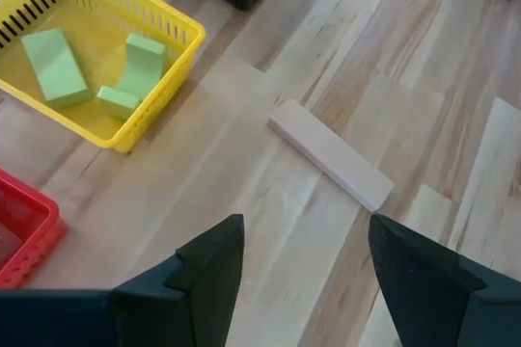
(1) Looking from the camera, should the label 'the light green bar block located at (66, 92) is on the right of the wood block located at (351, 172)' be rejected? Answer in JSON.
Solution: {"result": "yes"}
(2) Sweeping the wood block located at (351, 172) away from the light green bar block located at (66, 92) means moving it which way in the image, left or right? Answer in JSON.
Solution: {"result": "right"}
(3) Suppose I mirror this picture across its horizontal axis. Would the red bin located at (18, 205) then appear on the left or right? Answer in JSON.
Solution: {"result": "left"}
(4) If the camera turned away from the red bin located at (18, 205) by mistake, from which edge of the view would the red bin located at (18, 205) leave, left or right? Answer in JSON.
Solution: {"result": "left"}
